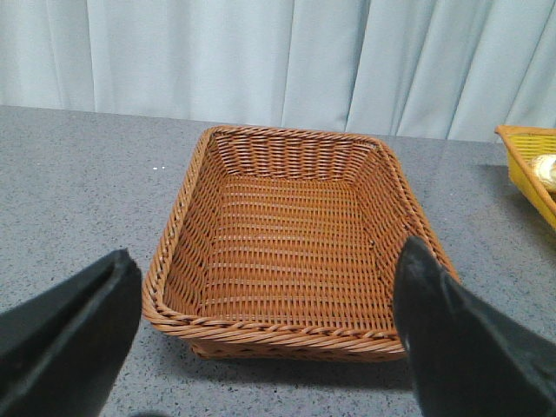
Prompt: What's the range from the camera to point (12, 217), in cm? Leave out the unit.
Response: 46.0

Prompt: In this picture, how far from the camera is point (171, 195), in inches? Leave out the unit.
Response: 20.8

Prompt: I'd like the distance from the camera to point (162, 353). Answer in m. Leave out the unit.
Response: 0.334

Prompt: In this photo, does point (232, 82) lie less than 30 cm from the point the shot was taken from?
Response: No.

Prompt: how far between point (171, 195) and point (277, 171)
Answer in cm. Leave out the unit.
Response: 14.1

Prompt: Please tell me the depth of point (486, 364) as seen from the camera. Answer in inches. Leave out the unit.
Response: 2.9

